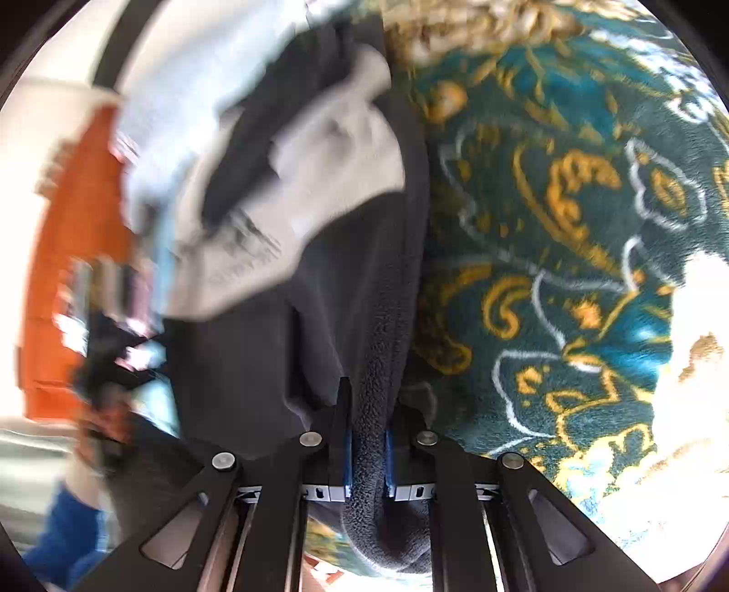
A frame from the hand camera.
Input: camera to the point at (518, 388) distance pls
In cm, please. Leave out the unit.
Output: 10.8
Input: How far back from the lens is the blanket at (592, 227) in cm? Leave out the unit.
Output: 9.0
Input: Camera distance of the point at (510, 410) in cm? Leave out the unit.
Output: 10.9
